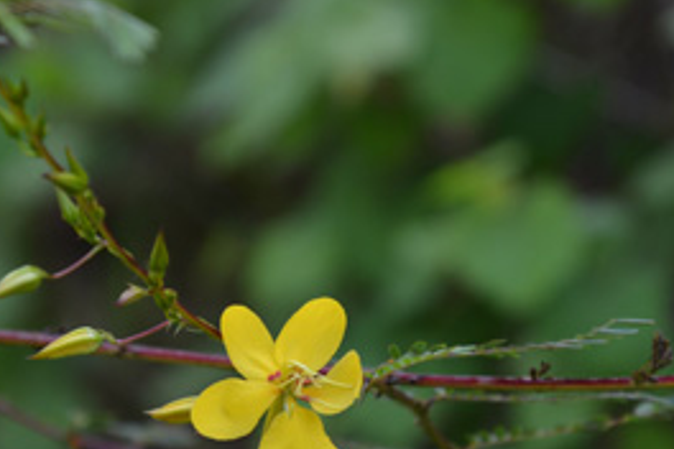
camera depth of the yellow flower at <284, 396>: 27 centimeters
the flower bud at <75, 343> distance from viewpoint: 26 centimeters
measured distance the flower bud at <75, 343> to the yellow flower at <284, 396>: 4 centimeters
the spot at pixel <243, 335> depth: 26 centimeters
